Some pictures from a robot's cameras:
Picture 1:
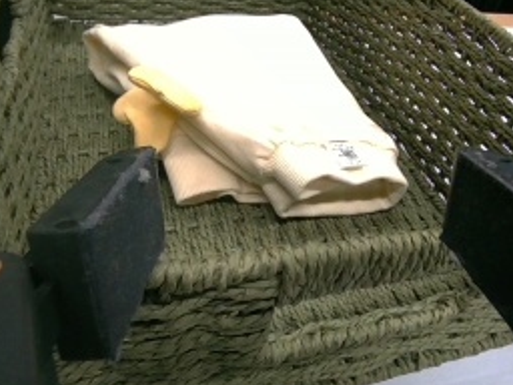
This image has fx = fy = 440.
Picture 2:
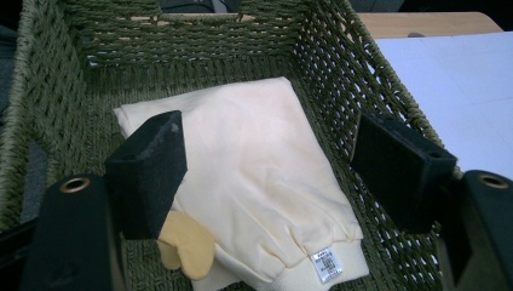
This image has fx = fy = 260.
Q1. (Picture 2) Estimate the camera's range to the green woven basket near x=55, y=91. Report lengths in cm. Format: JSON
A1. {"answer_cm": 18.8}

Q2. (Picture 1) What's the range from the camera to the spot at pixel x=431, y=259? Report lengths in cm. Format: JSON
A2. {"answer_cm": 12.3}

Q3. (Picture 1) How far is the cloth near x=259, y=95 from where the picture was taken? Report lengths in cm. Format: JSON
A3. {"answer_cm": 28.7}

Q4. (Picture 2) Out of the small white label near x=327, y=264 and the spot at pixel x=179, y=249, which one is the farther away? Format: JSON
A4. {"answer": "small white label near x=327, y=264"}

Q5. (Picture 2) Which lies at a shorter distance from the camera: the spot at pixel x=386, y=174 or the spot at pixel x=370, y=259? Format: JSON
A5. {"answer": "spot at pixel x=386, y=174"}

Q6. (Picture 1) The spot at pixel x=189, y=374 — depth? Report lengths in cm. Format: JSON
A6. {"answer_cm": 13.9}

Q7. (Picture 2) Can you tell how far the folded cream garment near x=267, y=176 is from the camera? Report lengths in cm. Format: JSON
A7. {"answer_cm": 22.8}

